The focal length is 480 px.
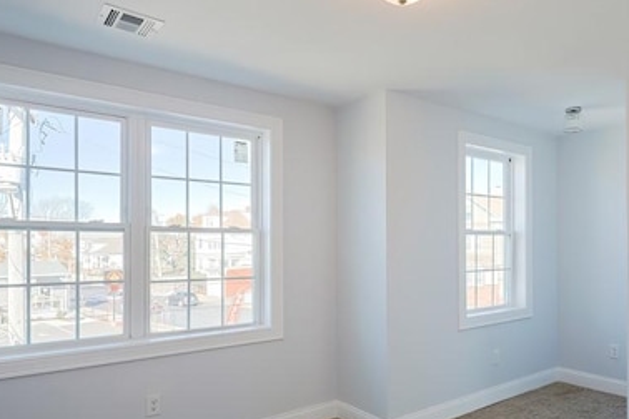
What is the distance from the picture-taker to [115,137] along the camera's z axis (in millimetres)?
3189

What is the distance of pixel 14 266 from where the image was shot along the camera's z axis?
2.85 metres

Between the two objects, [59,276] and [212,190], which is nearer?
[59,276]

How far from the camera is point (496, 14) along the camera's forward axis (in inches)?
90.8

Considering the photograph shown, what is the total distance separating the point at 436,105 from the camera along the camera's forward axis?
372 centimetres

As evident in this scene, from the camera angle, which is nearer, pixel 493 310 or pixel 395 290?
pixel 395 290

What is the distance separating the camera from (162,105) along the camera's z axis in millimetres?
3219

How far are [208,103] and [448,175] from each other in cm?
182

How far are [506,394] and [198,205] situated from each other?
2.98 m

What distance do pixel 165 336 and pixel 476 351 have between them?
2.39 m

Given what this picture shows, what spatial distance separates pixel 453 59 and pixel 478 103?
961 millimetres

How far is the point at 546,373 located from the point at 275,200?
3.08m

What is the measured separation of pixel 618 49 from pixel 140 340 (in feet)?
10.7

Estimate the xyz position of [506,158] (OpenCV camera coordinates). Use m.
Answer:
(1.78, -0.46, 4.32)

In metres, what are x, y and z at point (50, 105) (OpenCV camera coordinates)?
(-1.45, -0.56, 3.01)

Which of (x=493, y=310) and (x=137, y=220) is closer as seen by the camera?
(x=137, y=220)

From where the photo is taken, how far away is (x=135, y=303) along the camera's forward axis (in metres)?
3.11

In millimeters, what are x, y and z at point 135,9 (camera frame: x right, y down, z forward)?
(-805, -913, 2489)

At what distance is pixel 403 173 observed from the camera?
3.47 metres

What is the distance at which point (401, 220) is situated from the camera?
11.2 feet

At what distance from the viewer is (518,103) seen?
3.65 meters

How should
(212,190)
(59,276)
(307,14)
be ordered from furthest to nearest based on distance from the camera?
(212,190) > (59,276) > (307,14)

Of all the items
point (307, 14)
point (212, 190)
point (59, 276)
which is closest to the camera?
point (307, 14)
